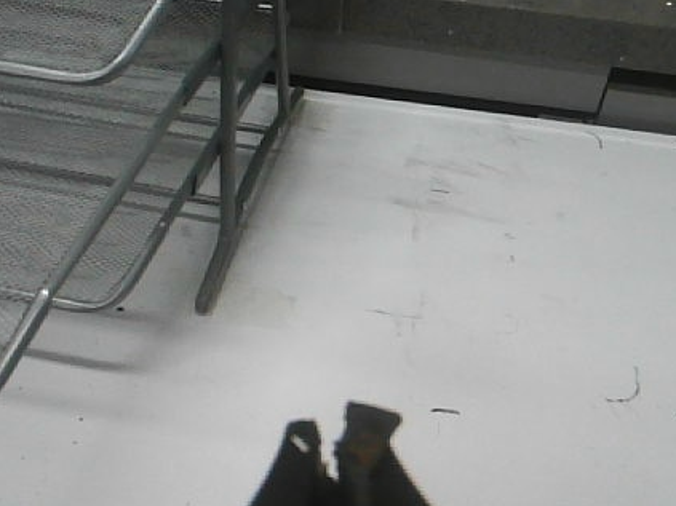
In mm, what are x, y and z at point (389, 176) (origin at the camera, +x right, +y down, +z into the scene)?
(39, -58, 598)

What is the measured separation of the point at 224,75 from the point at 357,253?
0.147 meters

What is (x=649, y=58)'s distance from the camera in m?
0.621

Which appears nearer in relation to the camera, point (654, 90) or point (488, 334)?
point (488, 334)

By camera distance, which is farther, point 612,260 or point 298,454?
point 612,260

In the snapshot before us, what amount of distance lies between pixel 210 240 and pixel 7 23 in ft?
0.599

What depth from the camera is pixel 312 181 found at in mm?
586

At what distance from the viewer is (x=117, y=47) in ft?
1.227

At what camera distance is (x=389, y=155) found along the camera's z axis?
62.0cm

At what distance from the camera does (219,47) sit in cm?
44.7

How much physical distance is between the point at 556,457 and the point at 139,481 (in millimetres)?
209

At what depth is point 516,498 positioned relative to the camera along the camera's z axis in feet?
1.259

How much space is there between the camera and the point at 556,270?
523mm

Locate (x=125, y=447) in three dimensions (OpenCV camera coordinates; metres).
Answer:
(-0.106, 0.097, 0.391)

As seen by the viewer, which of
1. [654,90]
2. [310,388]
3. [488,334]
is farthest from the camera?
[654,90]

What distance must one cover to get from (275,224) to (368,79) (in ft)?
0.655

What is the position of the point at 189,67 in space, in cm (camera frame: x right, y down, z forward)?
(-8.2, -10.2, 43.3)

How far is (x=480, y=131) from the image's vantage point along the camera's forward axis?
2.151 feet

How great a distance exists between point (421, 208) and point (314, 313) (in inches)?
5.41

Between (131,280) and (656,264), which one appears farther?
(656,264)

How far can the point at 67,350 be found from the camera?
43.8 cm

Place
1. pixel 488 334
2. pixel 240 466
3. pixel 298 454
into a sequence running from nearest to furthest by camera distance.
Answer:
pixel 298 454 → pixel 240 466 → pixel 488 334

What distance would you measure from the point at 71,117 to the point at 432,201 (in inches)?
11.28
